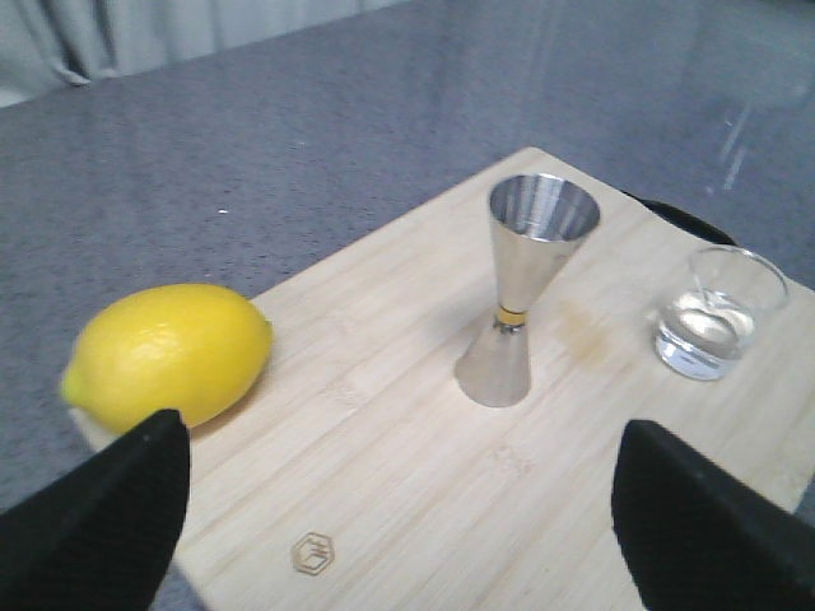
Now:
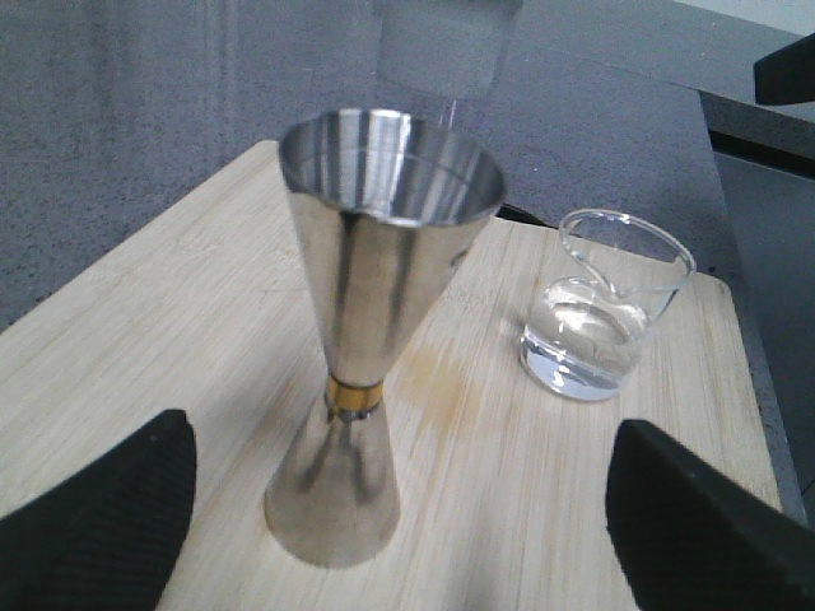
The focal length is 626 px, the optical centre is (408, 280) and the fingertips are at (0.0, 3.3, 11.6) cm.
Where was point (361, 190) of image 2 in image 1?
[529, 214]
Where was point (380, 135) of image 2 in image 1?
[541, 185]
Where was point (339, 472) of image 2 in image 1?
[494, 355]
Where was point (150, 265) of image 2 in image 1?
[433, 222]
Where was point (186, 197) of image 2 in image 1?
[465, 182]
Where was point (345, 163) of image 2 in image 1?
[520, 197]
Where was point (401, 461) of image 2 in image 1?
[539, 368]
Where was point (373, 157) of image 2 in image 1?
[539, 198]
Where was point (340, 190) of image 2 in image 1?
[518, 214]
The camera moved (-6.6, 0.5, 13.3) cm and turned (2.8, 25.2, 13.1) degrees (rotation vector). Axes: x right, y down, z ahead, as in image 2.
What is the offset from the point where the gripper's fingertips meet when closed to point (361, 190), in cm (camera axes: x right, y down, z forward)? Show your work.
In image 1: (529, 214)
Lens distortion: small
With the camera's turn undone = (529, 214) rotated by (-2.8, -25.2, -13.1) degrees = (236, 250)
Shift in x = 236 - 361 = -125 px
Pixels from centre = 236 - 408 = -172 px
Depth = (focal length × move right - pixels from centre × move ahead) / shift = (626 × (-6.6) - (-172) × 13.3) / (-125) = (-4131.6 - (-2287.6)) / (-125) = -1844 / (-125) = 14.8 cm
Right of the camera = (x - centre x) × depth / focal length = (361 - 408) × 14.8 / 626 = -1.1 cm
Down from the camera = (y - centre y) × depth / focal length = (190 - 280) × 14.8 / 626 = -2.1 cm
Offset = (right, down, depth) - fingertips = (-1.1, -2.1, 14.8) - (0.0, 3.3, 11.6) = (-1.1, -5.4, 3.2) cm
Is that point where the fingertips would close? no
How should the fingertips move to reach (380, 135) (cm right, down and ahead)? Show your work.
In image 1: (541, 185)
Lens distortion: small
With the camera's turn undone = (541, 185) rotated by (-2.8, -25.2, -13.1) degrees = (242, 220)
Shift in x = 242 - 380 = -138 px
Pixels from centre = 242 - 408 = -166 px
Depth = (focal length × move right - pixels from centre × move ahead) / shift = (626 × (-6.6) - (-166) × 13.3) / (-138) = (-4131.6 - (-2207.8)) / (-138) = -1923.8 / (-138) = 13.9 cm
Right of the camera = (x - centre x) × depth / focal length = (380 - 408) × 13.9 / 626 = -0.6 cm
Down from the camera = (y - centre y) × depth / focal length = (135 - 280) × 13.9 / 626 = -3.2 cm
Offset = (right, down, depth) - fingertips = (-0.6, -3.2, 13.9) - (0.0, 3.3, 11.6) = (-0.6, -6.5, 2.3) cm
Is that point where the fingertips would close? no
